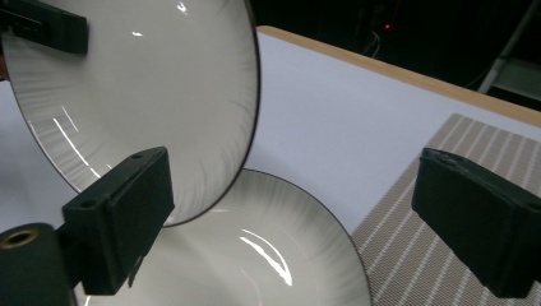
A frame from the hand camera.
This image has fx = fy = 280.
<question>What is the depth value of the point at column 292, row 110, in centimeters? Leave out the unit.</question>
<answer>35.4</answer>
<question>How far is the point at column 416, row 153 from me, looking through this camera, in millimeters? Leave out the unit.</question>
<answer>291</answer>
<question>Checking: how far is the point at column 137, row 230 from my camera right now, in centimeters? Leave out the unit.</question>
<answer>7.2</answer>
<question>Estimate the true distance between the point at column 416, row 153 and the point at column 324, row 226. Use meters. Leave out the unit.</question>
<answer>0.168</answer>
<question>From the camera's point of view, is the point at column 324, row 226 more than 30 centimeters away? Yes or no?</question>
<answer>no</answer>
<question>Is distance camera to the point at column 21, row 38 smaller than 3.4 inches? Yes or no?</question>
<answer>no</answer>
